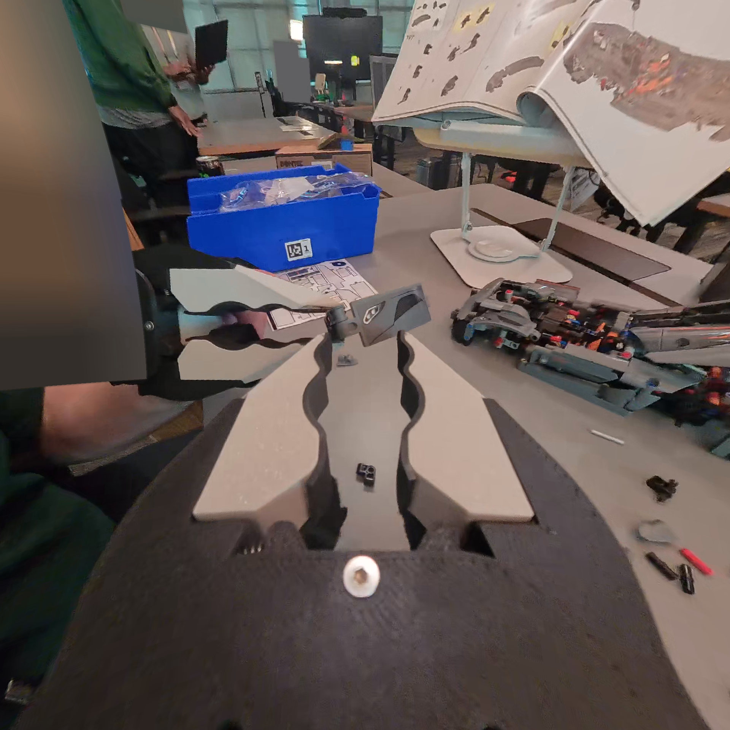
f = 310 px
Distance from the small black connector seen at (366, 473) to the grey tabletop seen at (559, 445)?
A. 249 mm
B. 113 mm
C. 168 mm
C
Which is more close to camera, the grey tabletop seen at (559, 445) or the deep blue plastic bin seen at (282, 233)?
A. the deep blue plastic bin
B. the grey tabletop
B
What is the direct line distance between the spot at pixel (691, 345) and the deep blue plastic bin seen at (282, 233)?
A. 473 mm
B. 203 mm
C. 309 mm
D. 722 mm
A
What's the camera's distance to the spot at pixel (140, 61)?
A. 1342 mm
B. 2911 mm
A
